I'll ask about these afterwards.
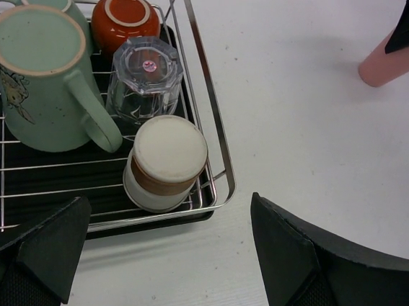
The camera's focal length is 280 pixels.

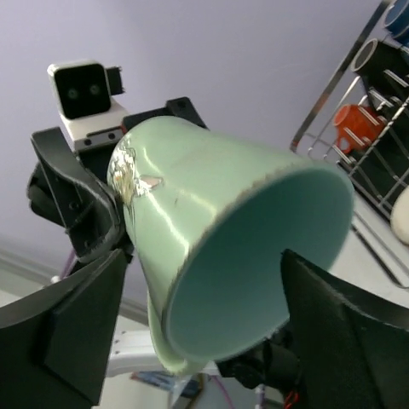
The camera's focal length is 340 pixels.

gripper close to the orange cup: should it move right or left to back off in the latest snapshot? left
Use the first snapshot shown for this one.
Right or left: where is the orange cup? left
